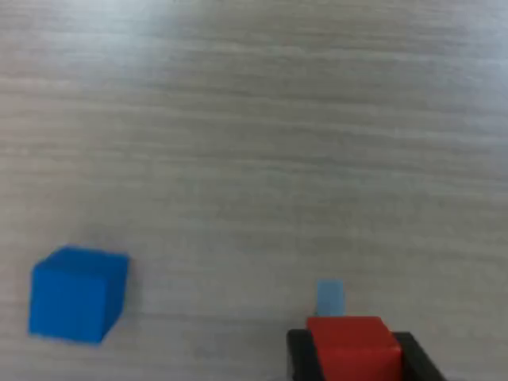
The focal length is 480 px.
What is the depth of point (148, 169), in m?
0.182
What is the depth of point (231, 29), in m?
0.171
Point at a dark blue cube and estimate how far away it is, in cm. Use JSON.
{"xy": [78, 283], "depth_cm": 16.3}
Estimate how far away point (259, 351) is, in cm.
19.5
